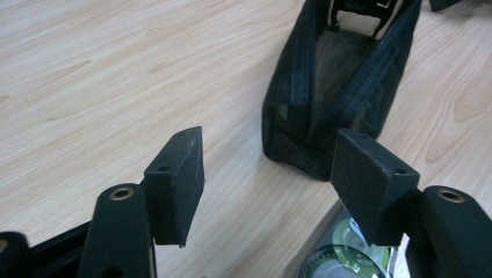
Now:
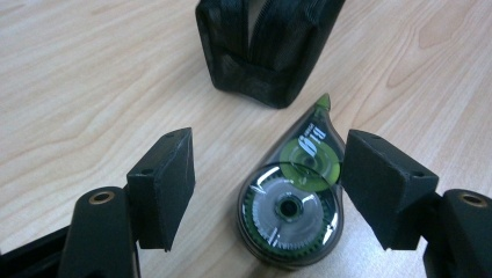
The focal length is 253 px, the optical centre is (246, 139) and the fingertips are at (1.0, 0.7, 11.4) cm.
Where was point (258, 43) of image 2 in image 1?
[318, 135]
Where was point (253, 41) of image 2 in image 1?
[314, 133]
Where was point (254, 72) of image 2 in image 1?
[305, 151]
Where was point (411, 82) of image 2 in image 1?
[449, 158]
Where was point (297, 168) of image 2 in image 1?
[350, 252]
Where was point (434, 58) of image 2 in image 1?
[471, 132]
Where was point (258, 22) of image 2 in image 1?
[321, 120]
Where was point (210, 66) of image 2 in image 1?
[265, 139]
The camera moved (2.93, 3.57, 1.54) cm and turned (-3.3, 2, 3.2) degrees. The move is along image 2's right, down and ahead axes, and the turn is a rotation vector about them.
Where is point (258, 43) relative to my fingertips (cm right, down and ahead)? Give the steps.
Same point in image 1: (318, 135)
Lens distortion: small
With the camera's turn undone = (318, 135) rotated by (3.3, -2, -3.2) degrees = (308, 117)
Shift in y = 117 - 43 = 74 px
Pixels from centre = 117 - 139 = -22 px
Depth = (focal length * move down - pixels from centre * move ahead) / shift = (253 * 3.57 - (-22) * 1.54) / 74 = (903.21 - (-33.88)) / 74 = 937.09 / 74 = 12.7 cm
Right of the camera = (x - centre x) * depth / focal length = (258 - 246) * 12.7 / 253 = 0.6 cm
Down from the camera = (y - centre y) * depth / focal length = (43 - 139) * 12.7 / 253 = -4.8 cm
Offset = (right, down, depth) - fingertips = (0.6, -4.8, 12.7) - (1.0, 0.7, 11.4) = (-0.4, -5.5, 1.3) cm
Between the fingers? no
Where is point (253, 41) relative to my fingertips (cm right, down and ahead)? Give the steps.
Same point in image 1: (314, 133)
Lens distortion: small
With the camera's turn undone = (314, 133) rotated by (3.3, -2, -3.2) degrees = (304, 115)
Shift in y = 115 - 41 = 74 px
Pixels from centre = 115 - 139 = -24 px
Depth = (focal length * move down - pixels from centre * move ahead) / shift = (253 * 3.57 - (-24) * 1.54) / 74 = (903.21 - (-36.96)) / 74 = 940.17 / 74 = 12.7 cm
Right of the camera = (x - centre x) * depth / focal length = (253 - 246) * 12.7 / 253 = 0.4 cm
Down from the camera = (y - centre y) * depth / focal length = (41 - 139) * 12.7 / 253 = -4.9 cm
Offset = (right, down, depth) - fingertips = (0.4, -4.9, 12.7) - (1.0, 0.7, 11.4) = (-0.6, -5.6, 1.3) cm
Between the fingers? no
